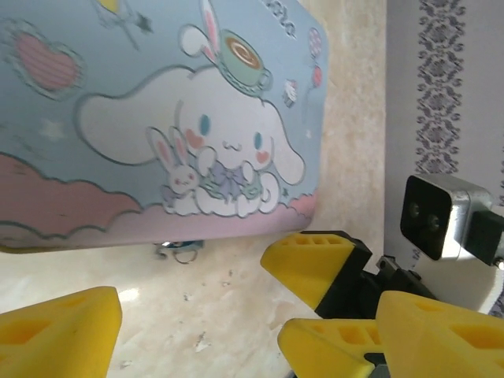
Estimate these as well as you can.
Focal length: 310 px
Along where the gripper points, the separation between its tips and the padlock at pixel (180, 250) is 104 mm.
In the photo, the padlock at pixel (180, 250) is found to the left of the gripper.
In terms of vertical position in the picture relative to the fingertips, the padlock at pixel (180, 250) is further up.
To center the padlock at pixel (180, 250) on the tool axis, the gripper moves 47 mm left and 58 mm down.
